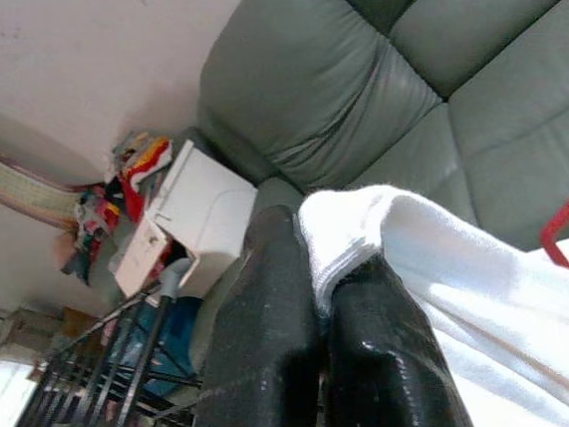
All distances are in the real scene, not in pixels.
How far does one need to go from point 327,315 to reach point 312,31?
1080 millimetres

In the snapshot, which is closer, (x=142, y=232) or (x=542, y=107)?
(x=542, y=107)

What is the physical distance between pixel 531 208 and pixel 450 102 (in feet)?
1.390

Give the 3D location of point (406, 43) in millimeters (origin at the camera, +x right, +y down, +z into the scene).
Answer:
(305, -428, 1002)

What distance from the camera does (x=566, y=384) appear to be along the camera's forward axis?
97 mm

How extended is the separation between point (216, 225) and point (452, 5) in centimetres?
80.7

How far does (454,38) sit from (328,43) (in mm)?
304

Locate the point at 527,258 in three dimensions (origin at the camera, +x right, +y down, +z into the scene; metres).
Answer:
(0.060, 0.011, 0.100)

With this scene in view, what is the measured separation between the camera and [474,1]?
0.879 metres

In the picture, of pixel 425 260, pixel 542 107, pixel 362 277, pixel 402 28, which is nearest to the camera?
pixel 362 277

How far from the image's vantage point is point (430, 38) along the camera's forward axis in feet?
3.123

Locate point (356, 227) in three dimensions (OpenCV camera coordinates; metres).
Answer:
(0.012, 0.002, 0.068)

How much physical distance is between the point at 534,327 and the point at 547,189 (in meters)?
0.613

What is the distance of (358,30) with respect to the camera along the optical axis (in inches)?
40.48

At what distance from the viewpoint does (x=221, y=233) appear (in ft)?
3.719

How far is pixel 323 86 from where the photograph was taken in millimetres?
1061

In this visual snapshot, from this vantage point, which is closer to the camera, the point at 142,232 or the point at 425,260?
the point at 425,260

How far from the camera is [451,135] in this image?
87.4 cm

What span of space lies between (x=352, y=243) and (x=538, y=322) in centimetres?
6.8

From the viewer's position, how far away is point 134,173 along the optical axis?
1491 millimetres

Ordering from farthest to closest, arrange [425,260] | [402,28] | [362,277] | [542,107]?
[402,28], [542,107], [425,260], [362,277]

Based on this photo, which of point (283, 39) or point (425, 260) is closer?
point (425, 260)

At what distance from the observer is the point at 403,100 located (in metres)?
1.012
